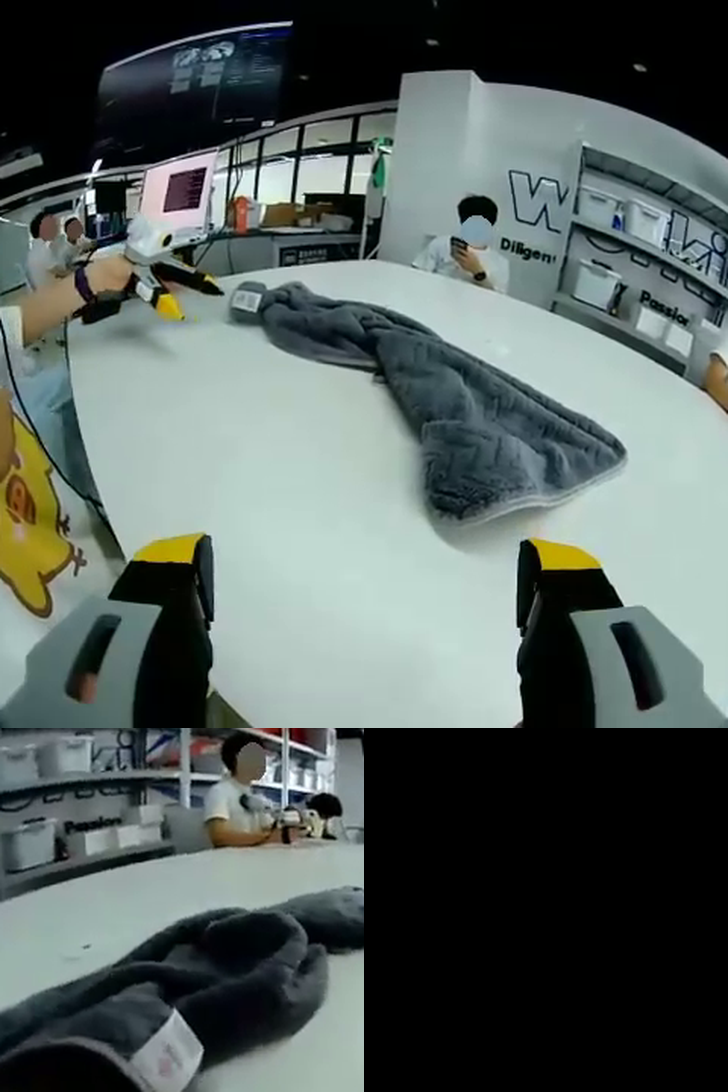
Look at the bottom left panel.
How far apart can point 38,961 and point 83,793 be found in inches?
104.75

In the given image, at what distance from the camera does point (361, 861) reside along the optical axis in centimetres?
103.8

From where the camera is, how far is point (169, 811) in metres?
1.836

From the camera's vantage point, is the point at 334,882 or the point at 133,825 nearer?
the point at 334,882

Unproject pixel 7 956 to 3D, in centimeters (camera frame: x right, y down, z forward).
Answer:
(-27.3, 5.5, 45.9)

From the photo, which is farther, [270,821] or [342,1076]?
[270,821]

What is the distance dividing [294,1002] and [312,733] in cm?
553.0

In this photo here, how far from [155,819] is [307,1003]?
2581mm

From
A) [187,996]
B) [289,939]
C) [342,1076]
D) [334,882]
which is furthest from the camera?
[334,882]

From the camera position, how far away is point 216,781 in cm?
308.9

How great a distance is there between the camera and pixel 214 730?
10.004ft

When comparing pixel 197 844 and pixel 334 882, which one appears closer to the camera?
pixel 334 882

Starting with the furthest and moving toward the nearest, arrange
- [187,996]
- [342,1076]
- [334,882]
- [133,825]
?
1. [133,825]
2. [334,882]
3. [187,996]
4. [342,1076]

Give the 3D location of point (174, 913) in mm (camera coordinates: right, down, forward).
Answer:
(-12, 6, 548)

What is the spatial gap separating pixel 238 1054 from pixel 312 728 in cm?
561.9

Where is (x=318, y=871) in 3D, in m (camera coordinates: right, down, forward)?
(0.363, -0.114, 0.850)

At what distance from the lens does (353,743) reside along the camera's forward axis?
4.667 metres

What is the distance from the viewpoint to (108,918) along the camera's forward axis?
0.565m

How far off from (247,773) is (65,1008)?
164.7 centimetres

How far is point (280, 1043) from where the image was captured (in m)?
0.218

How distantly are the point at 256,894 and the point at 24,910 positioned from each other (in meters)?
0.528

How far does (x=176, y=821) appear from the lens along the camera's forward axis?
183.3 cm

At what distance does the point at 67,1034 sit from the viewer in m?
0.160
